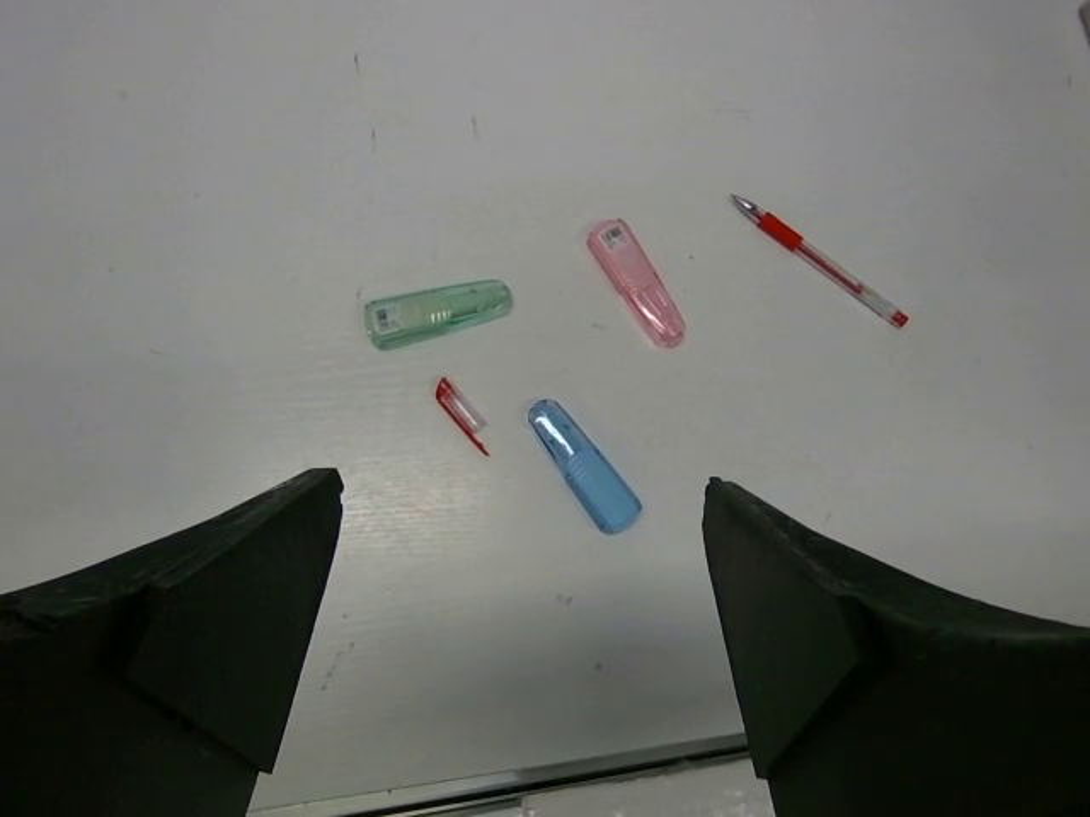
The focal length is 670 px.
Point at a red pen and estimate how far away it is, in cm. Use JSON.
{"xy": [818, 261], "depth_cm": 42.5}
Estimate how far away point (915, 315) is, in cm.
42.7
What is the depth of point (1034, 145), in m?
0.464
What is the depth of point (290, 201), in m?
0.398
